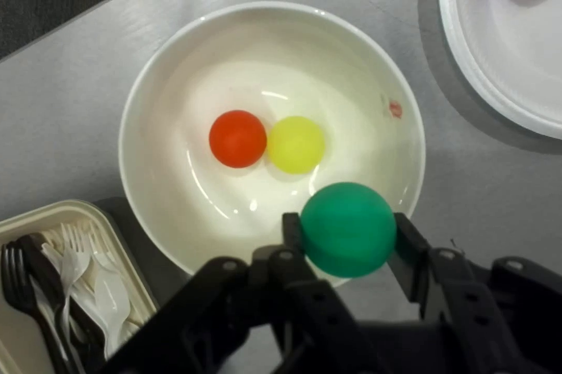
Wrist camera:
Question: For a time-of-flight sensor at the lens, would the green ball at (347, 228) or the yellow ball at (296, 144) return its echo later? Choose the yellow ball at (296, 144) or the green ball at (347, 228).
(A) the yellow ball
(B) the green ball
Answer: A

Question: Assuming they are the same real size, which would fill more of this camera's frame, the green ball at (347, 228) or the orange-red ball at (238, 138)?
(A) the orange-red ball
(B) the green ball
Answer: B

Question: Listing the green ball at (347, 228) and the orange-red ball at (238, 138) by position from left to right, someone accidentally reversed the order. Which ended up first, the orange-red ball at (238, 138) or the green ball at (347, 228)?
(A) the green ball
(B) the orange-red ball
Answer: A

